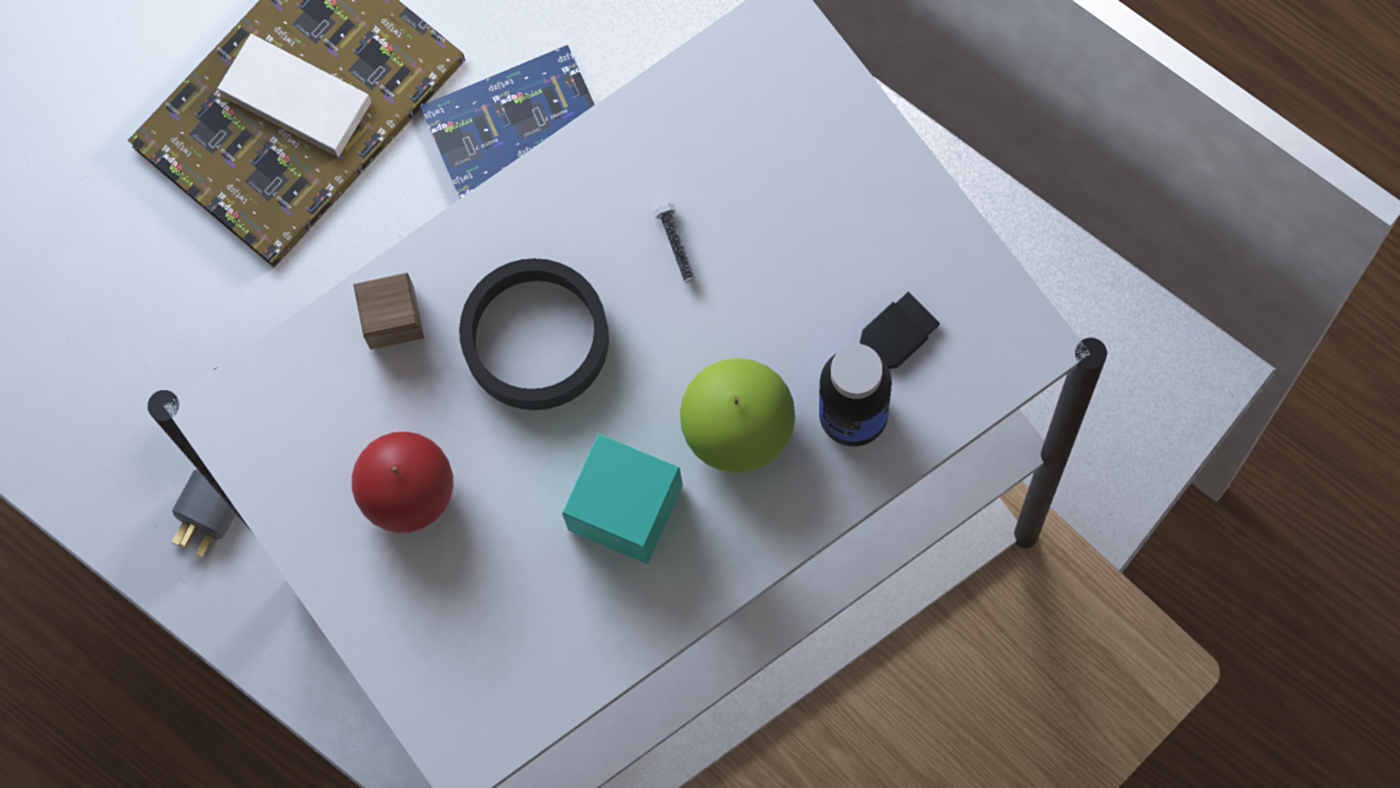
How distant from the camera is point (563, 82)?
2585 millimetres

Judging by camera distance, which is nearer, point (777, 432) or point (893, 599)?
point (777, 432)

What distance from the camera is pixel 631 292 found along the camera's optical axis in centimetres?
194.7

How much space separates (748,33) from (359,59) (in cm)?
68.0

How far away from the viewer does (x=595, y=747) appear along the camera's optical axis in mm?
2162

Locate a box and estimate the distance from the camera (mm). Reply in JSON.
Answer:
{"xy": [294, 95], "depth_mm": 2559}

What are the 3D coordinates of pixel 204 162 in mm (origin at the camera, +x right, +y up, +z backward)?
(-411, 192, -2569)

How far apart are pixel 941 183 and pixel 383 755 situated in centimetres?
77.2

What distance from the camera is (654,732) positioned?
216.4 cm

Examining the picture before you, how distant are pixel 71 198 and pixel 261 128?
17.0cm

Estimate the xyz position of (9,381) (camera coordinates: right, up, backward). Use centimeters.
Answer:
(-56.8, 1.0, -254.7)

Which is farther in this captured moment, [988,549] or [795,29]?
[988,549]

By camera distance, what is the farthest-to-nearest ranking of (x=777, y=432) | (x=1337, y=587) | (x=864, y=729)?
(x=1337, y=587), (x=864, y=729), (x=777, y=432)

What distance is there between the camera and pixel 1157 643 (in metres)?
2.465

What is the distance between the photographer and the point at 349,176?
100.90 inches

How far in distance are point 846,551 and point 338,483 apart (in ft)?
1.401

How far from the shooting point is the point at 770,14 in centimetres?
198.9

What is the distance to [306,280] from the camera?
8.400 feet
